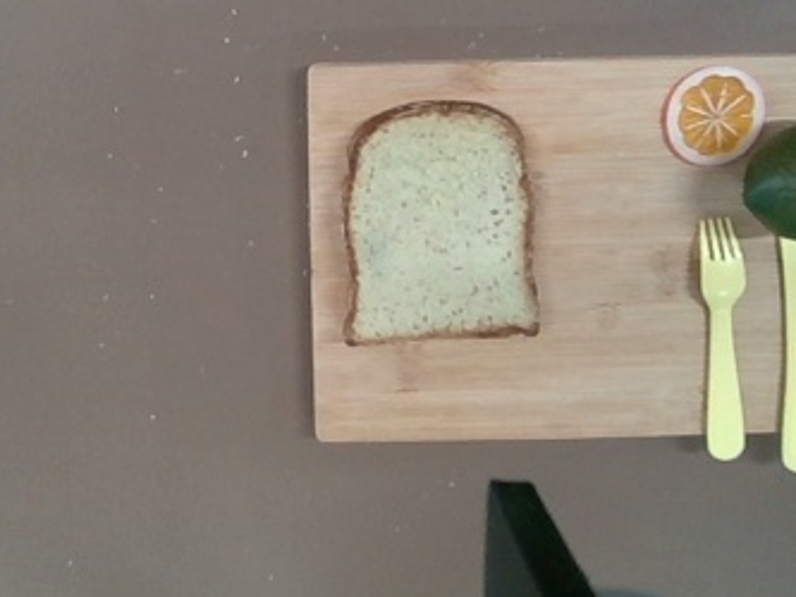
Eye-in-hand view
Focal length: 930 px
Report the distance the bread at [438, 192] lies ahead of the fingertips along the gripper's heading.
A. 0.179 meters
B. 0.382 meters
B.
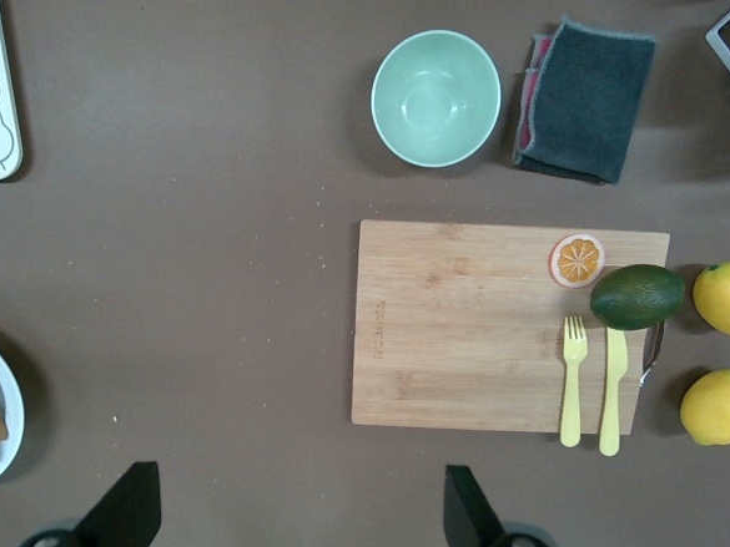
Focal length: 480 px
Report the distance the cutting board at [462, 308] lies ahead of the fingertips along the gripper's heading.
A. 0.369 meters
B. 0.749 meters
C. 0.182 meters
A.
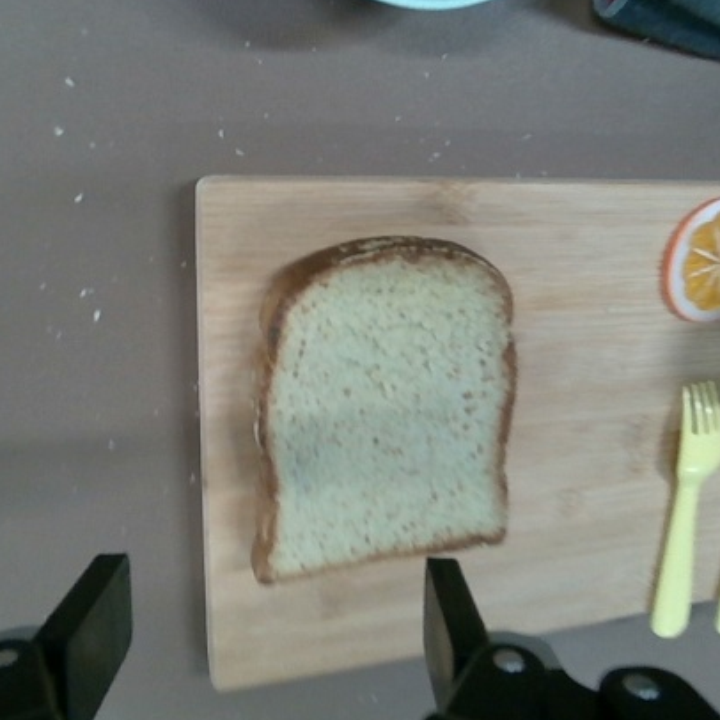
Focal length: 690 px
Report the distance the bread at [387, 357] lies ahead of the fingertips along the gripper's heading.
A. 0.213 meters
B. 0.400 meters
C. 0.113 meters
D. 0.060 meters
C.
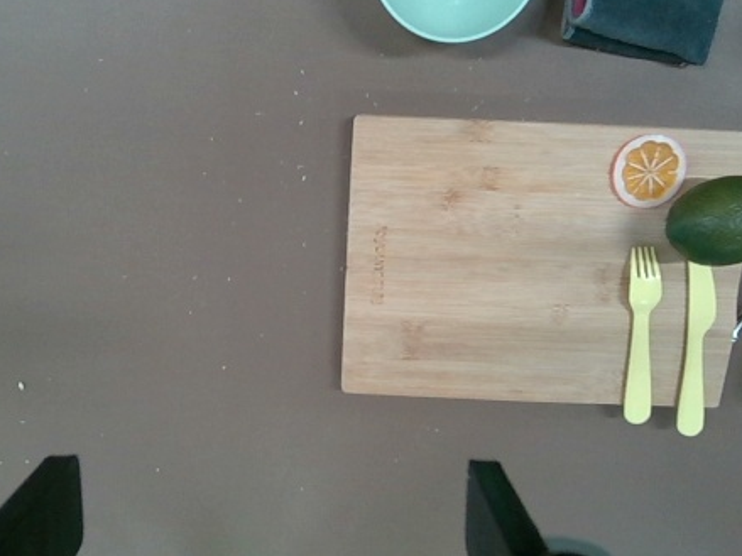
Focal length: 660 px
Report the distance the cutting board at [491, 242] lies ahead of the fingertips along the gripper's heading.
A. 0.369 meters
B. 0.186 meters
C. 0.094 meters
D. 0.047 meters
A.
